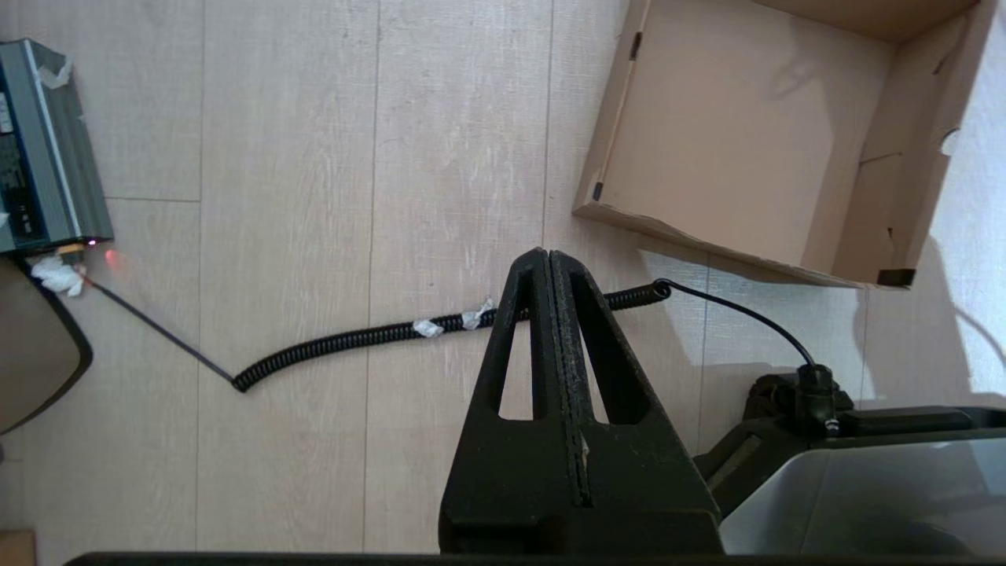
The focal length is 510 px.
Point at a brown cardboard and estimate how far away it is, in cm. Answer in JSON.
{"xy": [776, 119], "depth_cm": 61.1}
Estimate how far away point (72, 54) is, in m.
0.589
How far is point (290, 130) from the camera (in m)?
0.602
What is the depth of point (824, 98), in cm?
61.1
